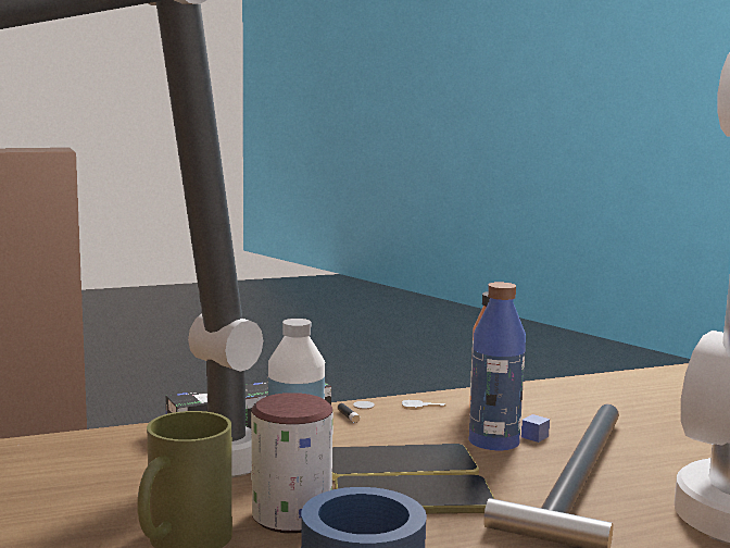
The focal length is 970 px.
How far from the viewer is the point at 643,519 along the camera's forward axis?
0.923 m

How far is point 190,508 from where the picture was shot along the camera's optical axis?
820 millimetres

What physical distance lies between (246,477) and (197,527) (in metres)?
0.166

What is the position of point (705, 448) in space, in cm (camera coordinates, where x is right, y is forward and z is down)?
(38.2, 110.2, 19.5)

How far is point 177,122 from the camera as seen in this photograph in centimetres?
90.1

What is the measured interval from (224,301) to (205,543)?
0.238m

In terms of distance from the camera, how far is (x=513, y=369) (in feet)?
3.487

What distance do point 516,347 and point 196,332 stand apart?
1.131 ft

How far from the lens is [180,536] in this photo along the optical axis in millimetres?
825

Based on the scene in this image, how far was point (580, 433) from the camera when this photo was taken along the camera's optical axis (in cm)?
113.8

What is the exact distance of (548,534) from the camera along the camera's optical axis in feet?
2.833

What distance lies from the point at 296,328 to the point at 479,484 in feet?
0.804

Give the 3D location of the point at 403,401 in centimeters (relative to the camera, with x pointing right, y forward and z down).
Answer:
(4.8, 121.8, 16.0)

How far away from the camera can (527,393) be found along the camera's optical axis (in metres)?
1.274

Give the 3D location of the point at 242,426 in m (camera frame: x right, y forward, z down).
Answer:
(-0.126, 0.999, 0.157)

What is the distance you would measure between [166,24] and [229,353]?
0.318 metres

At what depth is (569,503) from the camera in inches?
35.72

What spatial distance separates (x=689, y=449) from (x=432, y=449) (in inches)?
11.48
